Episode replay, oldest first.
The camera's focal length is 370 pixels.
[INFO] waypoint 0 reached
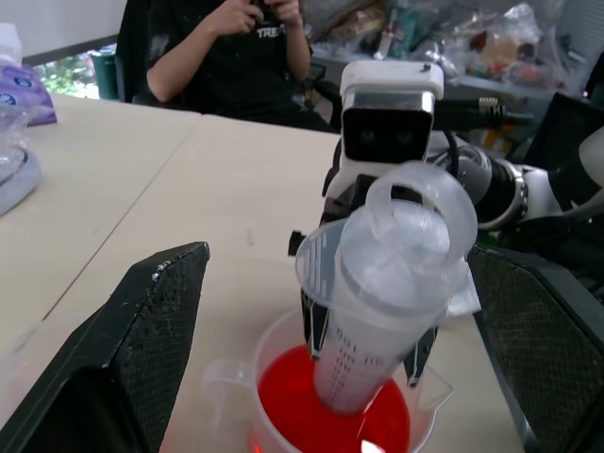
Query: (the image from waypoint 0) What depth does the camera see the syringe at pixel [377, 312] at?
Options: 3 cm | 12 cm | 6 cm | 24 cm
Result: 12 cm
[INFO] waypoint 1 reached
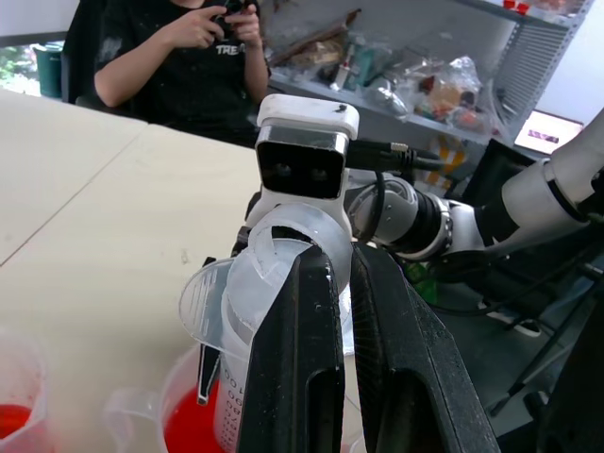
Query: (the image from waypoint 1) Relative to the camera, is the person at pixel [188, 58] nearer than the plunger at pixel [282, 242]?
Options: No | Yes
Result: No
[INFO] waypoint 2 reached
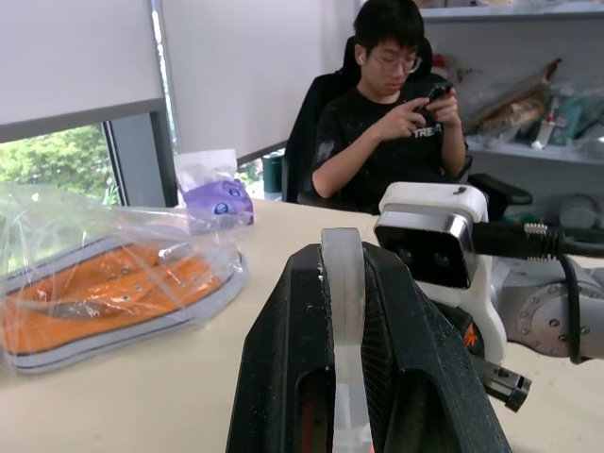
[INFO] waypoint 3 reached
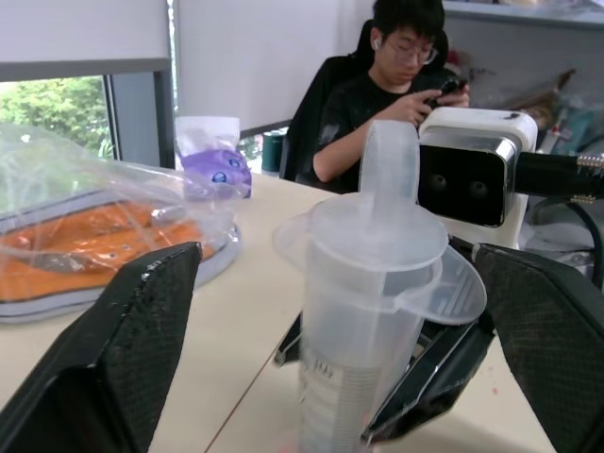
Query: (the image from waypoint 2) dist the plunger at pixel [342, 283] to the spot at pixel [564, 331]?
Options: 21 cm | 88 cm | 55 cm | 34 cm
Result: 21 cm
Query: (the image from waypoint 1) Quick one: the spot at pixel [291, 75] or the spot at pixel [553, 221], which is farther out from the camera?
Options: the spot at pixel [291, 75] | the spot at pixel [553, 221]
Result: the spot at pixel [291, 75]
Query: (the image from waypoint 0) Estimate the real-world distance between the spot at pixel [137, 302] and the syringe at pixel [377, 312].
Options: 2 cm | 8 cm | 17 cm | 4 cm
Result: 8 cm
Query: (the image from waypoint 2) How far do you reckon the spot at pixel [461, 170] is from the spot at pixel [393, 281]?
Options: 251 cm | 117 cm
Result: 117 cm
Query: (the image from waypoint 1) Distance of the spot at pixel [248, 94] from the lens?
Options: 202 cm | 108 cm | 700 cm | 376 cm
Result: 108 cm
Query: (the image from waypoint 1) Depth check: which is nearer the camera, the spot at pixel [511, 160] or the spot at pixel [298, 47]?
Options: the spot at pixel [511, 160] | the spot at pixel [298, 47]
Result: the spot at pixel [511, 160]
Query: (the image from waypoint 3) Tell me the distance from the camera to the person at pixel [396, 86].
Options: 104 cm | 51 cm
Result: 104 cm
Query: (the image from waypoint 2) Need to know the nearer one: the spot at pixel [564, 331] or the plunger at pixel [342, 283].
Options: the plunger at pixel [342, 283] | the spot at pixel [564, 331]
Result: the plunger at pixel [342, 283]
